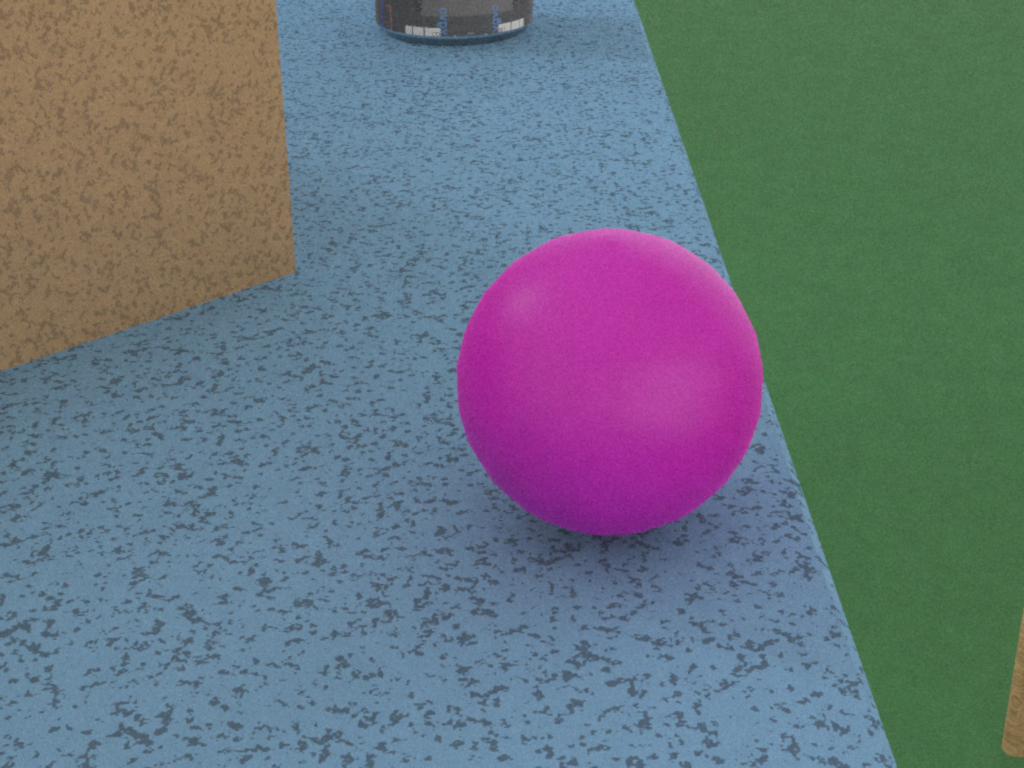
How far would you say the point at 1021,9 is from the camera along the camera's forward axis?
4695 mm

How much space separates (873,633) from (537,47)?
1.33 metres

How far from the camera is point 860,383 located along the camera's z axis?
7.945 feet

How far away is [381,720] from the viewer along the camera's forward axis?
248mm

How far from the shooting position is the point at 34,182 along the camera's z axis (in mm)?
356

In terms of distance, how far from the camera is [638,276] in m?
0.27

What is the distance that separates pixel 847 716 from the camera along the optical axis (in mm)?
248

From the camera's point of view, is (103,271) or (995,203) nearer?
(103,271)

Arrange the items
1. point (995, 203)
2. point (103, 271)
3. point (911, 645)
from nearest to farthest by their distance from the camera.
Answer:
point (103, 271)
point (911, 645)
point (995, 203)

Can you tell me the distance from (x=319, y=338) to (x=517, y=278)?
0.11 m

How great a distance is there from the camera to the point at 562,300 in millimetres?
269

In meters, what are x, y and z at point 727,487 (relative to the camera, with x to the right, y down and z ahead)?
(0.043, 0.021, 0.313)

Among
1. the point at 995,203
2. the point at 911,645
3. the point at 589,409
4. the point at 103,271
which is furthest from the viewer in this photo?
the point at 995,203

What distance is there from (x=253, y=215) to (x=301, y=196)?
0.07 metres

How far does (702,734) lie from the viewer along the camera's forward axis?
0.24m

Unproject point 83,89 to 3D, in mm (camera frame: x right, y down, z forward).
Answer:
(-98, -67, 357)

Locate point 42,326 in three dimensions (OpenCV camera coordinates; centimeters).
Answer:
(-11.0, -1.4, 36.9)

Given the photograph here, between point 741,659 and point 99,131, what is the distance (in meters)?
0.20

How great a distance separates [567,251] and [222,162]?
14.4cm

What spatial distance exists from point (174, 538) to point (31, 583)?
0.03 metres

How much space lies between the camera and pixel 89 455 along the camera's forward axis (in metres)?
0.33

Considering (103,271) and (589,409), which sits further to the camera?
(103,271)
